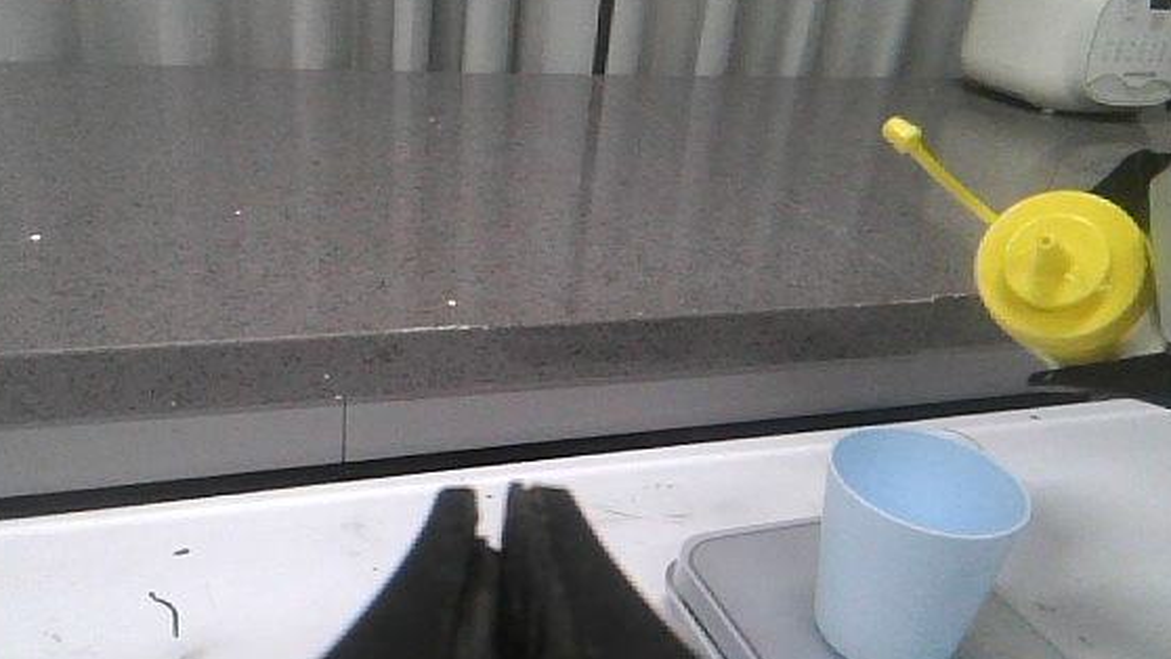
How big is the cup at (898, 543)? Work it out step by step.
Physical size ≈ 10.3 cm
Edge pixels: (840, 654), (955, 437)
Size in pixels = √((955 − 840)² + (654 − 437)²) = 246 px
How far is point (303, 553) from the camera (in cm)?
53.6
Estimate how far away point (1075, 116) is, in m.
1.19
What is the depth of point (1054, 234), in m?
0.40
